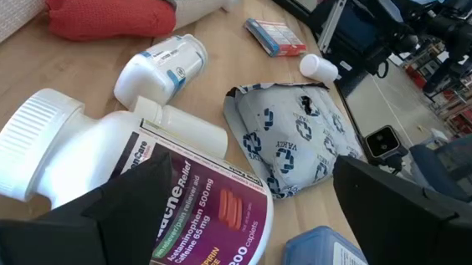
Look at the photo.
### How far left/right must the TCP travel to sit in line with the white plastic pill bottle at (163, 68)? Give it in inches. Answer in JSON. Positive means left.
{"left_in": 2.4}

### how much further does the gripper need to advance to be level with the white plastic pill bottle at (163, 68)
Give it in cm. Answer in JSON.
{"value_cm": 11.6}

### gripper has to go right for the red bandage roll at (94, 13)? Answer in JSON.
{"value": false}

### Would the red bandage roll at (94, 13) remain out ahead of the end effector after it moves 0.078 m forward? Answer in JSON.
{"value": true}

